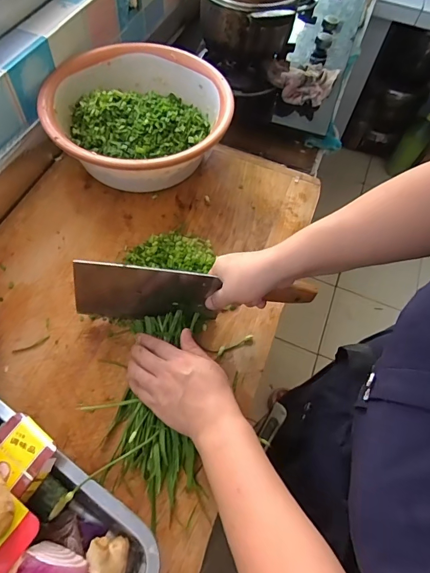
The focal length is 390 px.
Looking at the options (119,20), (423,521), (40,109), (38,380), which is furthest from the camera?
(119,20)

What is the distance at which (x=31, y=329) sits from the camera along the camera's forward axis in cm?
50.1

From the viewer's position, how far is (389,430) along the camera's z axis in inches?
10.02

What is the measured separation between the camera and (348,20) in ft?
6.020

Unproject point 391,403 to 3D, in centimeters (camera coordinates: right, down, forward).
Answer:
(11.5, 7.5, 26.2)

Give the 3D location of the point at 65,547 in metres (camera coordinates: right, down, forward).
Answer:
(-0.145, 0.252, 0.385)

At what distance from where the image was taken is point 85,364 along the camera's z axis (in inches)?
19.19

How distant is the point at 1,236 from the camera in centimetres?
56.5

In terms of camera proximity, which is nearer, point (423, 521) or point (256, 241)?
point (423, 521)

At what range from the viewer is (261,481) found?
0.364 m

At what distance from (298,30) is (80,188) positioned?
1923 millimetres

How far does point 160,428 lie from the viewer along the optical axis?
1.449 ft

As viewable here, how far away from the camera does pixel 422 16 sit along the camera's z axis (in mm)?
1275

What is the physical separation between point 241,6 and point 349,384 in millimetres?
669

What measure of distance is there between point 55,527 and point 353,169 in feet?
6.015

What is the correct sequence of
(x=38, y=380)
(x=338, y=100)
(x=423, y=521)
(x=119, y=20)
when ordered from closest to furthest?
(x=423, y=521) < (x=38, y=380) < (x=119, y=20) < (x=338, y=100)

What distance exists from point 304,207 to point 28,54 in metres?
0.482

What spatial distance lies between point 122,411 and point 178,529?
13.5 cm

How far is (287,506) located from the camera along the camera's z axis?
35.0cm

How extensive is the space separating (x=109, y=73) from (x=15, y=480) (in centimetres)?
62.7

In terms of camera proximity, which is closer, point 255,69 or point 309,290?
point 309,290

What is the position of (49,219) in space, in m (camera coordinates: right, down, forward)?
(-0.257, -0.105, 0.582)

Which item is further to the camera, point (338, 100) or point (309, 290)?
point (338, 100)
